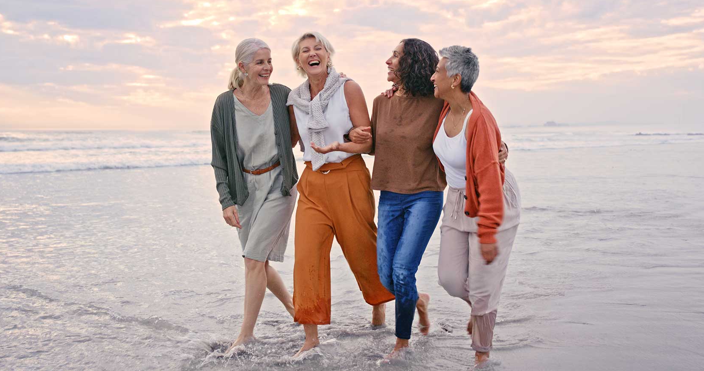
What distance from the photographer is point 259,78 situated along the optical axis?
12.7ft

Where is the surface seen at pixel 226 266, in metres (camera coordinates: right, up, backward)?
(-1.29, -0.83, -6.07)

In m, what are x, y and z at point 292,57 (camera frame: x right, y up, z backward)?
(-0.39, 0.85, -3.93)

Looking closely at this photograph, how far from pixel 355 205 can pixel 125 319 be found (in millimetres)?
2062

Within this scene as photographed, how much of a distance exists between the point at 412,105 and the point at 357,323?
5.68 ft

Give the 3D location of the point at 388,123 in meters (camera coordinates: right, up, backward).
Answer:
(0.23, 0.40, -3.78)

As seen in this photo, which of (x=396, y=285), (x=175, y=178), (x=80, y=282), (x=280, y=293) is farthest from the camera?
(x=175, y=178)

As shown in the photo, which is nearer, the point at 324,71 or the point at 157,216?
the point at 324,71

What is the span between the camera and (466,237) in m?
3.56

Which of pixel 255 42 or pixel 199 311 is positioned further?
pixel 199 311

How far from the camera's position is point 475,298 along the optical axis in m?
3.46

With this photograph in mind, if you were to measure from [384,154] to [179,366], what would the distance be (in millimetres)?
1829

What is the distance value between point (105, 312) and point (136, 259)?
166cm

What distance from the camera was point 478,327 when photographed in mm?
3523

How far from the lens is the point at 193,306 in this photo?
4.83 meters

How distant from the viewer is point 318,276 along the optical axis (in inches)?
152

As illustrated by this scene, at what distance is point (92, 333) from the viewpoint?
13.7 feet

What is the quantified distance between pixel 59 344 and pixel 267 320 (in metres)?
1.44

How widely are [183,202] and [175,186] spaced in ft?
8.24

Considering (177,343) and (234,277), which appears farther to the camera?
(234,277)

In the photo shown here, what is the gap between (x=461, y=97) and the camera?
341 cm

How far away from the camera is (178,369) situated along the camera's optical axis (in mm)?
3573

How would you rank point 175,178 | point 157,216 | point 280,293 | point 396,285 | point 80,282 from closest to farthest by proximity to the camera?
point 396,285 → point 280,293 → point 80,282 → point 157,216 → point 175,178
